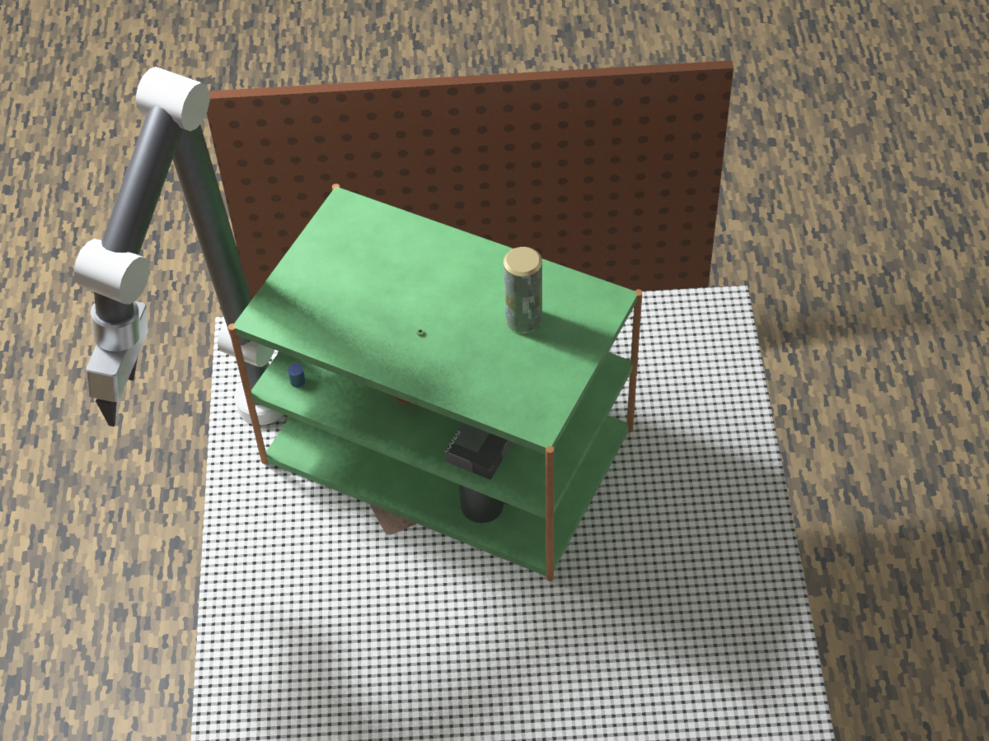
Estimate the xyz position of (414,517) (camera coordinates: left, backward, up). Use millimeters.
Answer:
(125, -2604, -228)

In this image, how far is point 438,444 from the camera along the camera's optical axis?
8.151ft

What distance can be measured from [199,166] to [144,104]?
13.0 cm

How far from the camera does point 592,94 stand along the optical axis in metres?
3.00

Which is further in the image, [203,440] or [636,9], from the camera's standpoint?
[636,9]

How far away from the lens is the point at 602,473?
2.64 metres

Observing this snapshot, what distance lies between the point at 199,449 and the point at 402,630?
1159mm

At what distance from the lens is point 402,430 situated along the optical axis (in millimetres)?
2501

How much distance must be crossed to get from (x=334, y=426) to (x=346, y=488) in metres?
0.17

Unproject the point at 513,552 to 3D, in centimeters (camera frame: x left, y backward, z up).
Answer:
(-2.8, -256.0, -27.7)

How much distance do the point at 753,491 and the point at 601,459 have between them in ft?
0.80

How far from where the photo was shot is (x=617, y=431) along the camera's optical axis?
269.0 centimetres

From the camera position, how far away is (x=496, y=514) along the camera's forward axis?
2591 millimetres

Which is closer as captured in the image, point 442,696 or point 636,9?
point 442,696

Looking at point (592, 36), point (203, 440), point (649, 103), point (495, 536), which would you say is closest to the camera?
point (495, 536)

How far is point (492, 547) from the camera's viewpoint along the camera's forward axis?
256.6 cm

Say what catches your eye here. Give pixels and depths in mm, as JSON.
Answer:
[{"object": "box", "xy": [476, 450], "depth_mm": 2440}]

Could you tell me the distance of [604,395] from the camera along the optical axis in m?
2.53
